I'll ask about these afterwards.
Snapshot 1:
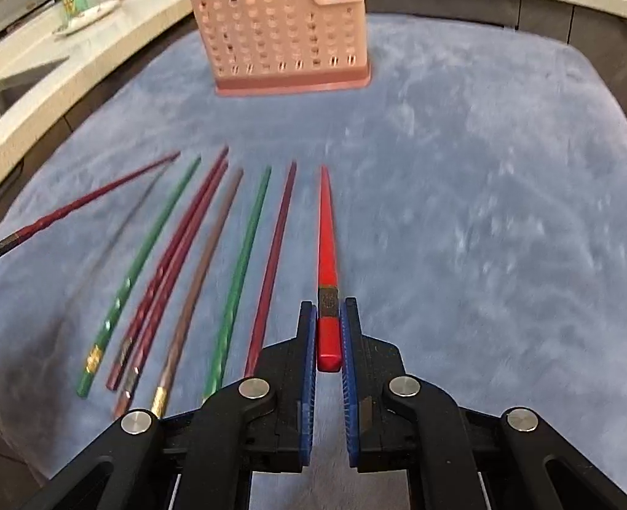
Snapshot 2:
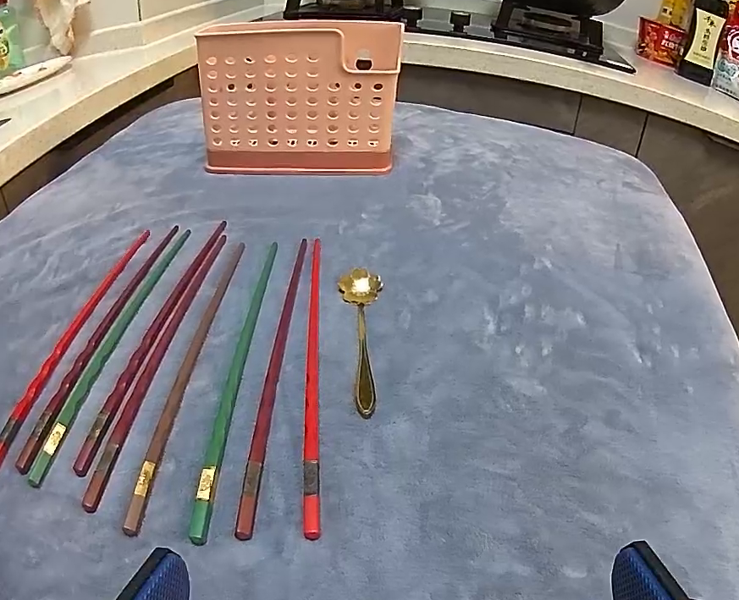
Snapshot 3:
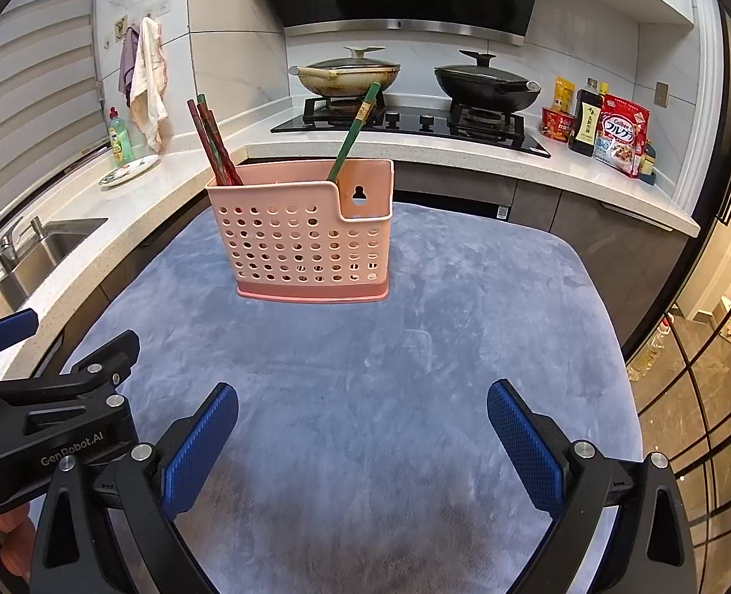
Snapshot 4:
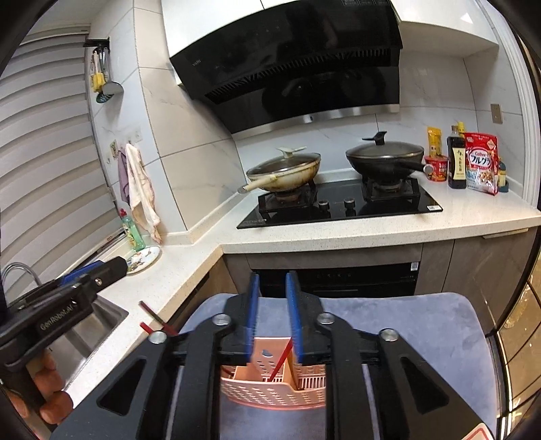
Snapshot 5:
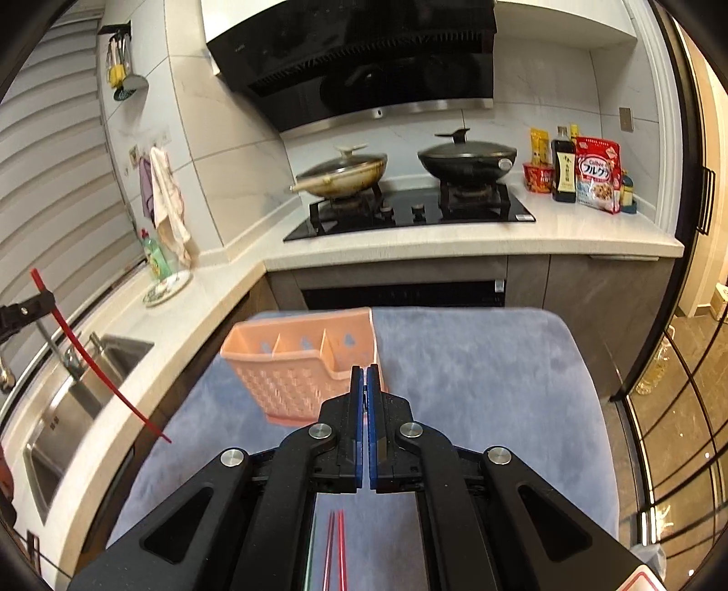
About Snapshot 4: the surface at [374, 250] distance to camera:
56.9cm
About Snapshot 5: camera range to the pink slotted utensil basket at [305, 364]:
29.6cm
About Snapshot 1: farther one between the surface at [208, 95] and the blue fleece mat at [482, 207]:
the surface at [208, 95]
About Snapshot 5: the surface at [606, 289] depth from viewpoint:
59.4cm
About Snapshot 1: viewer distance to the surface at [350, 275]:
25.6cm
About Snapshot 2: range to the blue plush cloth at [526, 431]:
27.1cm
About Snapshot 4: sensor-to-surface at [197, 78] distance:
68.3cm
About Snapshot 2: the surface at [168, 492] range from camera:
23.4cm
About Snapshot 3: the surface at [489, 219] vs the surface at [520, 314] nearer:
the surface at [520, 314]
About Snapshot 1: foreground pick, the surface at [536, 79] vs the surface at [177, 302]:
the surface at [177, 302]
